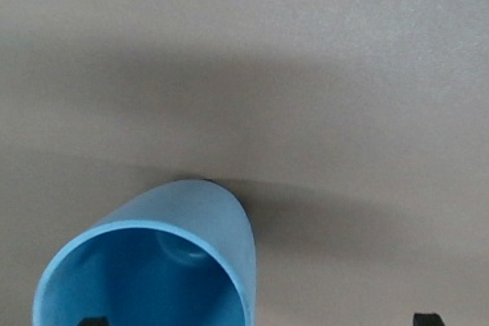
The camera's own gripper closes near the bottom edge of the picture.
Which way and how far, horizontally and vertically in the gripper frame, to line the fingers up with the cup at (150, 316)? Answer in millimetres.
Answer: The in-plane displacement from the gripper axis to the cup at (150, 316) amounts to 57 mm to the left and 32 mm down.
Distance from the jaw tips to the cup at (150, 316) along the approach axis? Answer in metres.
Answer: 0.073 m more.
